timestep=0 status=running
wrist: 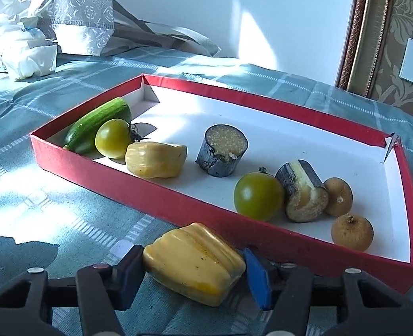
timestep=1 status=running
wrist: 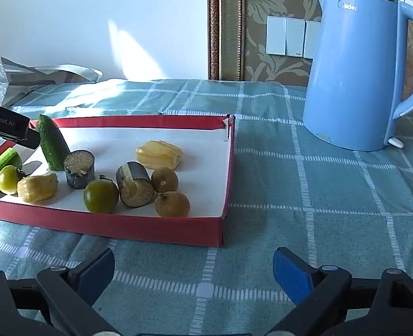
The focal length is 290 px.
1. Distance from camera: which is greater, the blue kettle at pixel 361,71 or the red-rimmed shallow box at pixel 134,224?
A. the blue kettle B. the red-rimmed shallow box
A
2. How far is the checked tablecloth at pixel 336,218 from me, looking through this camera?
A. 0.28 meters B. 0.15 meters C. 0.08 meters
A
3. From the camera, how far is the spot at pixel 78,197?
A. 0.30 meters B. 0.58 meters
A
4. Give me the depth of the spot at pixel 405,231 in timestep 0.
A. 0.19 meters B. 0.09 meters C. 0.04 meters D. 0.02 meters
A
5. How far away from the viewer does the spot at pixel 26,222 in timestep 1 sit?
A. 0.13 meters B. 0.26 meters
B
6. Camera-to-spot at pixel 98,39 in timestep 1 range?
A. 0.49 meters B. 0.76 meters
B
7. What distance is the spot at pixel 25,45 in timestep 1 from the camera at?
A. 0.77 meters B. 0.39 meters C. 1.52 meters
A
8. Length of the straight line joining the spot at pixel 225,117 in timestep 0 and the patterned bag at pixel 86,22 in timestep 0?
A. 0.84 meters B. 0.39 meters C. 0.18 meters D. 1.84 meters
B
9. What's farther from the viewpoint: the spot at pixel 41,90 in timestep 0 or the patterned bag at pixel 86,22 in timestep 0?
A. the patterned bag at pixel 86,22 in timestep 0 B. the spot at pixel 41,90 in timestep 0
A
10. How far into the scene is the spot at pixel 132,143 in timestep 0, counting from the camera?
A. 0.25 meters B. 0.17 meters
A
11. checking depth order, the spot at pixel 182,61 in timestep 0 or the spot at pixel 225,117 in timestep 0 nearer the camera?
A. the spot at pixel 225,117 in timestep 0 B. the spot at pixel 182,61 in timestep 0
A
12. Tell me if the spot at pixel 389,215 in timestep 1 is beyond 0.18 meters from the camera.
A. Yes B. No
A
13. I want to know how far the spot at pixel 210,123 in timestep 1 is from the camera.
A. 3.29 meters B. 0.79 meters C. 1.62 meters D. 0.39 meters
D
